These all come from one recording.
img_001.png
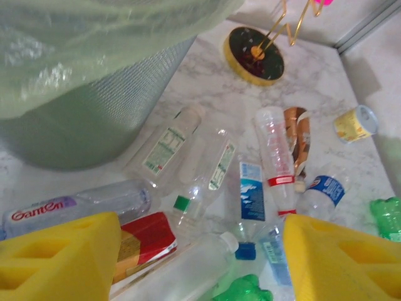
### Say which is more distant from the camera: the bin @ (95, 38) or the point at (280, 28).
The point at (280, 28).

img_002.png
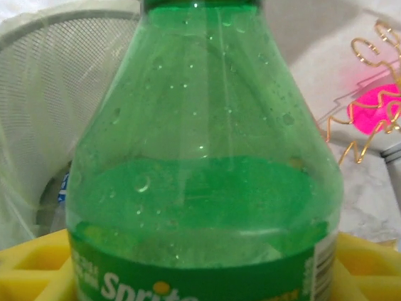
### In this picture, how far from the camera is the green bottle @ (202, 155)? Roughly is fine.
6 cm.

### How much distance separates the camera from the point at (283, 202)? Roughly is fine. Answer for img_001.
43 cm.

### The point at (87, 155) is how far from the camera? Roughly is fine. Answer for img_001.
29 cm.

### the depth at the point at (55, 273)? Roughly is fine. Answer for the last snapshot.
6 cm.

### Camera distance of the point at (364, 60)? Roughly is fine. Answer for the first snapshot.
73 cm.

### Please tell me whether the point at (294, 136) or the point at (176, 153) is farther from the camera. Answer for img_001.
The point at (294, 136).

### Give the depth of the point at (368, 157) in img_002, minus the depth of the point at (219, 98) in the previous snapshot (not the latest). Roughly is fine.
29 cm.

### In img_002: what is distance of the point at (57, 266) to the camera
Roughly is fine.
7 cm.

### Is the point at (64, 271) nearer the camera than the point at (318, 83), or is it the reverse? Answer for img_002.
The point at (64, 271).

